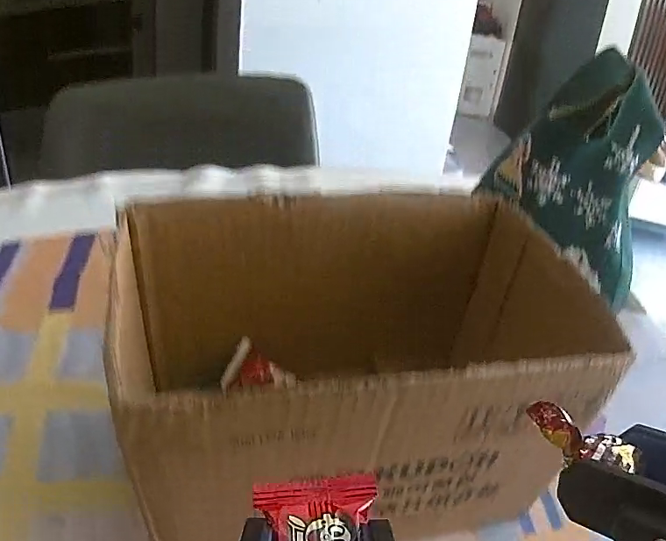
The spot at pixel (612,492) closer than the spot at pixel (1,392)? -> yes
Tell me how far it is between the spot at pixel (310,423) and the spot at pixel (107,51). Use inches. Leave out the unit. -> 130.5
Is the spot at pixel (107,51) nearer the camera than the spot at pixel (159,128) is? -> no
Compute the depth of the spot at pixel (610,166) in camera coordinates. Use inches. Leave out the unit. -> 15.8
